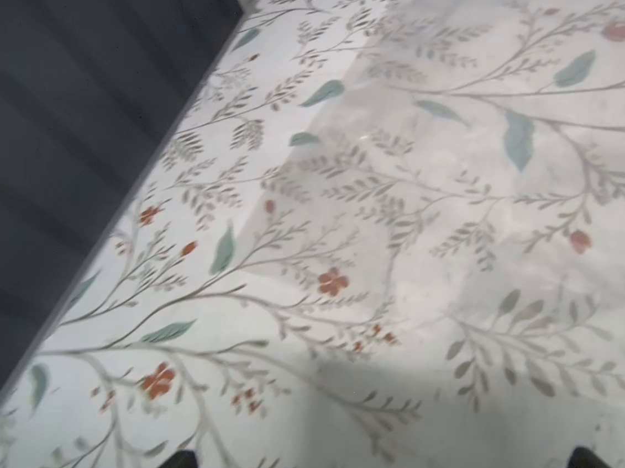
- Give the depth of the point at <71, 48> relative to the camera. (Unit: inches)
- Looks like 12 in.
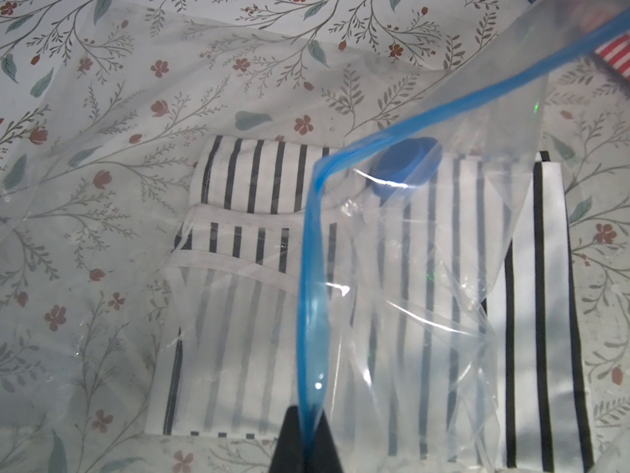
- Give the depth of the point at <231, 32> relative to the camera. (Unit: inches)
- Looks like 11 in.
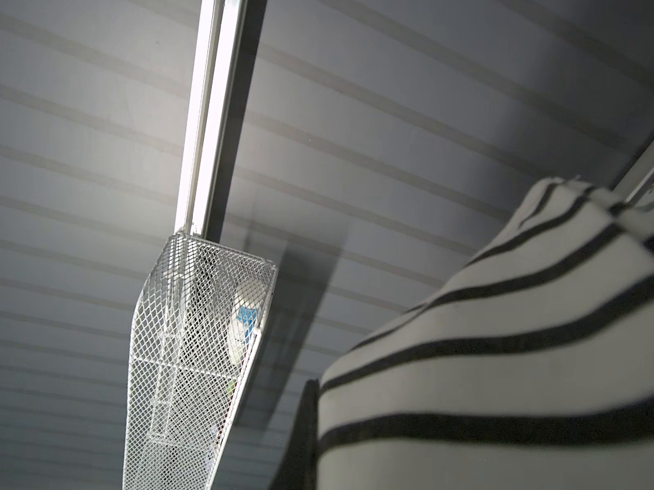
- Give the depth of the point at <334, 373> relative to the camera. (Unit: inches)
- Looks like 4 in.
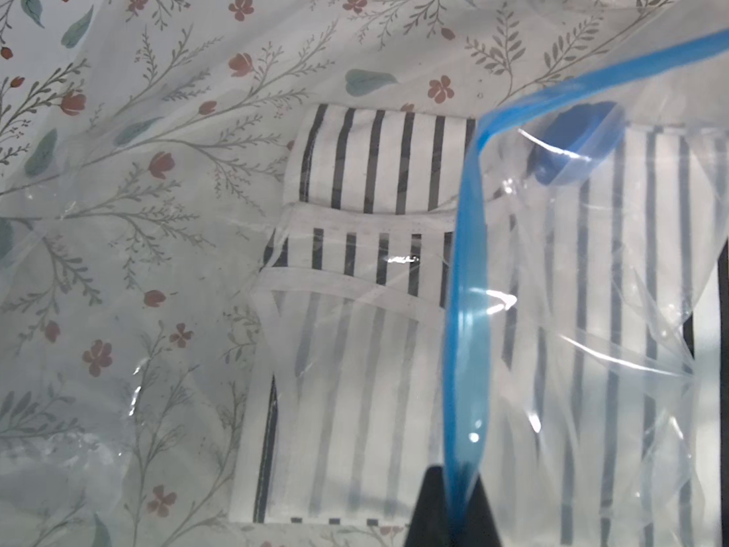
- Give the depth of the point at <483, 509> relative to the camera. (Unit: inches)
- Looks like 3 in.
